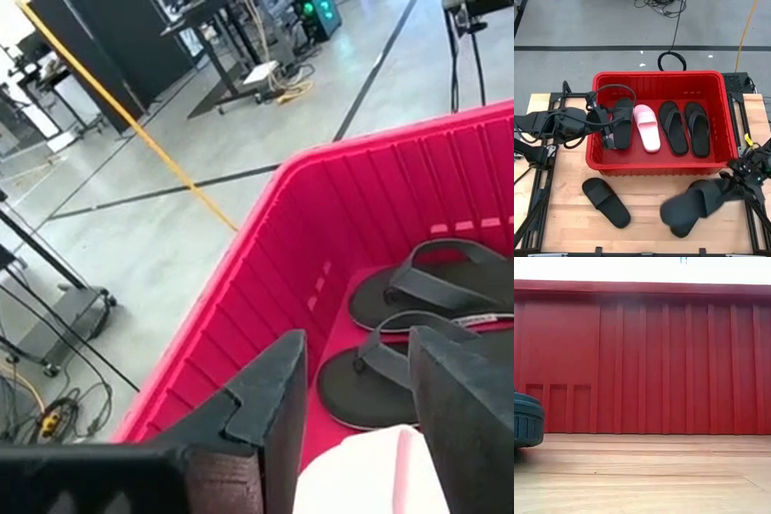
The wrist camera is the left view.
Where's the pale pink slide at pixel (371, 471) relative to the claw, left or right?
Right.
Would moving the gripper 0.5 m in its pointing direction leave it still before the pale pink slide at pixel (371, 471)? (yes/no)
No.
